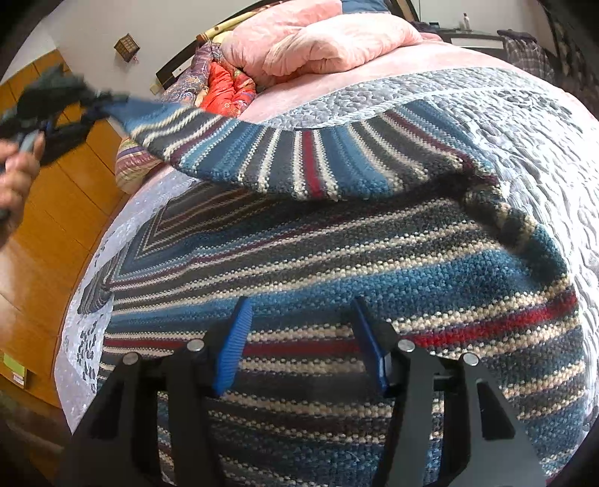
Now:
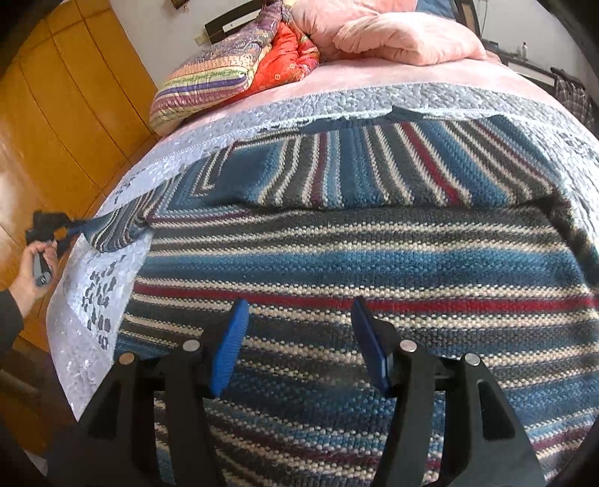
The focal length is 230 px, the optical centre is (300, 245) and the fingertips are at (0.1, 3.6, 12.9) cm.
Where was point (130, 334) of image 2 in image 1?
[104, 378]
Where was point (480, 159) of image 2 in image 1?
[373, 151]
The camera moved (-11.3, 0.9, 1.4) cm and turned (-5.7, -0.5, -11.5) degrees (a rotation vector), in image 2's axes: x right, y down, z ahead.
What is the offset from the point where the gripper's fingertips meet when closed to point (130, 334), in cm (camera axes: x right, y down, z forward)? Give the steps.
Match in image 1: (104, 378)
Lens distortion: too large to triangulate
Estimated depth ≈ 19.7 cm
Right of the camera ≈ -19.7 cm
Down from the camera ≈ 10.3 cm
Offset = (right, down, depth) − fingertips = (-19.7, 10.3, 19.7) − (0.1, 3.6, 12.9) = (-19.8, 6.7, 6.8) cm
Between the fingers? no
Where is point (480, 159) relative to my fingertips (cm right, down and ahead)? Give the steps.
Match in image 1: (373, 151)
Lens distortion: too large to triangulate
Estimated depth ≈ 17.1 cm
Right of the camera ≈ 18.7 cm
Down from the camera ≈ -9.0 cm
Offset = (right, down, depth) − fingertips = (18.7, -9.0, 17.1) − (0.1, 3.6, 12.9) = (18.6, -12.6, 4.2) cm
Between the fingers? no
